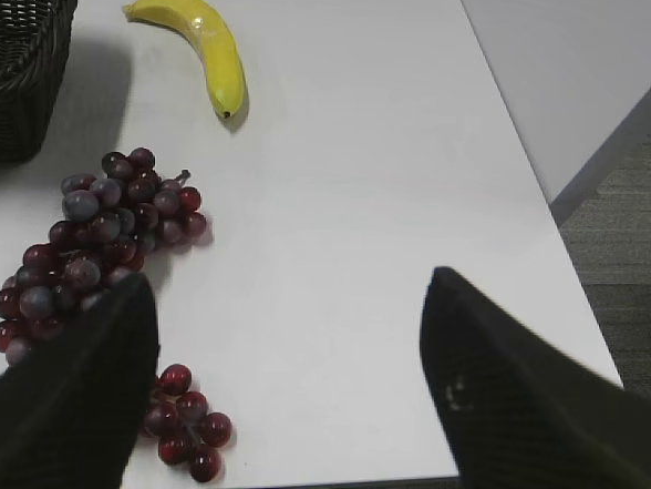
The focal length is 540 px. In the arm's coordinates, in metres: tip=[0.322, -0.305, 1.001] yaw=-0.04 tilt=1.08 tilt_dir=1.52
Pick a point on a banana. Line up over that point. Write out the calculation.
Banana: at (203, 44)
Where the gripper would land: below the image
Offset right in the image ≈ -0.067 m
Offset up in the image ≈ 0.353 m
Image right, in the arm's axes = (cos(yaw), sin(yaw)) = (cos(-0.04), sin(-0.04)) = (0.999, -0.040)
Image up, in the arm's axes = (-sin(yaw), cos(yaw)) = (0.040, 0.999)
Move = offset right * image right + offset up * image up = -0.067 * (0.999, -0.040) + 0.353 * (0.040, 0.999) = (-0.053, 0.355) m
Goal = tip + move = (0.322, -0.305) + (-0.053, 0.355) = (0.269, 0.050) m
Length of the move = sqrt((-0.053)^2 + 0.355^2) = 0.359 m
Lined up to begin with (within 0.02 m)? 0.359 >= 0.02, so no
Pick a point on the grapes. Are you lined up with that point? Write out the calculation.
Grapes: at (97, 251)
Where the gripper would land: below the image
Offset right in the image ≈ -0.108 m
Offset up in the image ≈ 0.124 m
Image right, in the arm's axes = (cos(yaw), sin(yaw)) = (cos(-0.04), sin(-0.04)) = (0.999, -0.040)
Image up, in the arm's axes = (-sin(yaw), cos(yaw)) = (0.040, 0.999)
Move = offset right * image right + offset up * image up = -0.108 * (0.999, -0.040) + 0.124 * (0.040, 0.999) = (-0.103, 0.128) m
Goal = tip + move = (0.322, -0.305) + (-0.103, 0.128) = (0.219, -0.177) m
Length of the move = sqrt((-0.103)^2 + 0.128^2) = 0.164 m
Lined up (within 0.02 m)? 0.164 >= 0.02, so no
